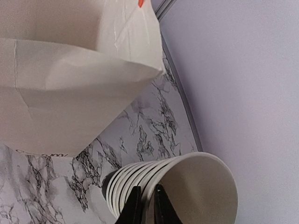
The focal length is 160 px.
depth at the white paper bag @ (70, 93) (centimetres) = 6.4
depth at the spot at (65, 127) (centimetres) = 10.6
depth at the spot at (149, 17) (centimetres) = 8.2
